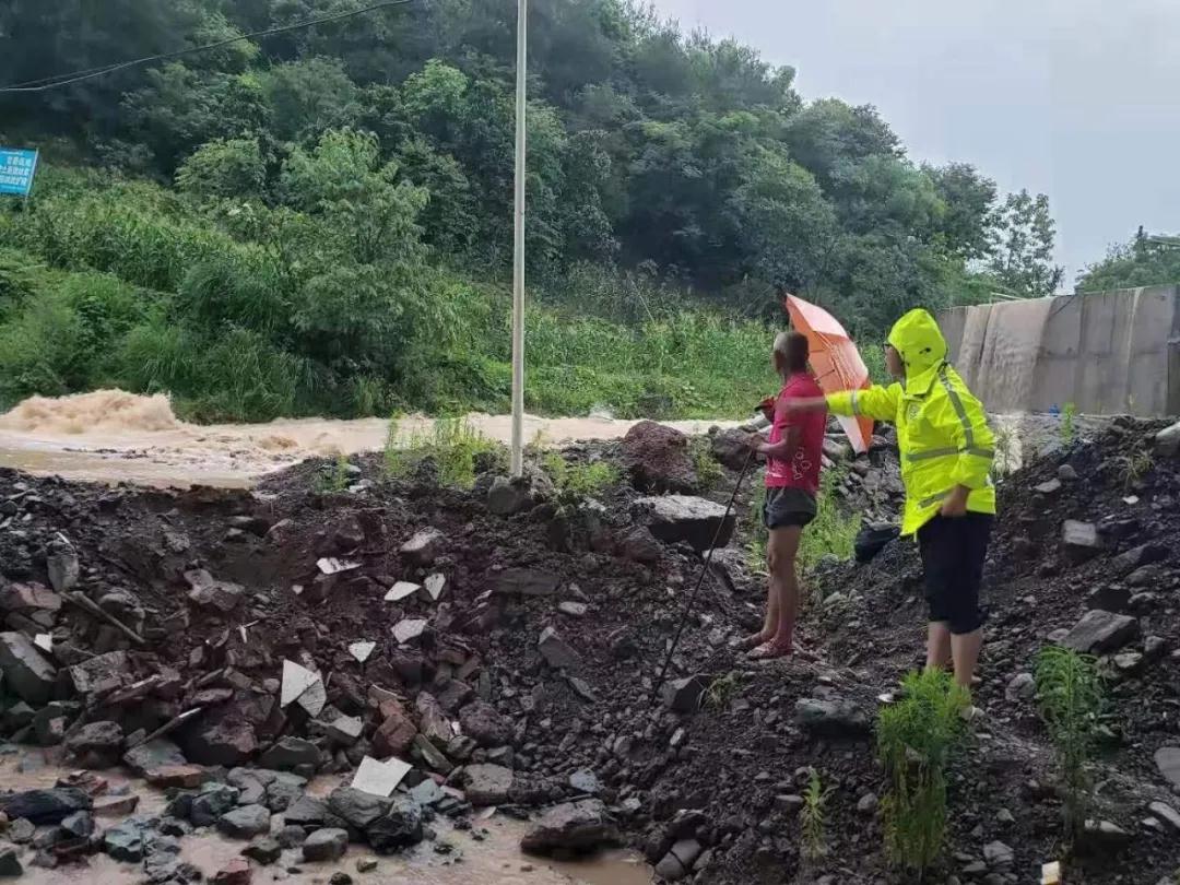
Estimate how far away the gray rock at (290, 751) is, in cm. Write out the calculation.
Endpoints: (260, 755), (321, 760)
Real span ≈ 27.5 cm
Apparent span = √((321 - 260)² + (760 - 755)²) = 61 px
Focal length ≈ 1000 px
Depth = focal length · real span / apparent span = 1000 · 27.5 / 61 = 450.8 cm
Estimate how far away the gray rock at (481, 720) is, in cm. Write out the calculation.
Endpoints: (466, 704), (500, 745)
Real span ≈ 26.2 cm
Apparent span = √((500 - 466)² + (745 - 704)²) = 53 px
Depth = focal length · real span / apparent span = 1000 · 26.2 / 53 = 494.3 cm
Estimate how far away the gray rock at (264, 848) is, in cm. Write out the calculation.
Endpoints: (244, 856), (269, 831)
Real span ≈ 13.2 cm
Apparent span = √((269 - 244)² + (856 - 831)²) = 35 px
Depth = focal length · real span / apparent span = 1000 · 13.2 / 35 = 377.1 cm
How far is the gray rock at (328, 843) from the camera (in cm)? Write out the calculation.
Endpoints: (302, 845), (348, 845)
Real span ≈ 17.4 cm
Apparent span = 348 - 302 = 46 px
Depth = focal length · real span / apparent span = 1000 · 17.4 / 46 = 378.3 cm
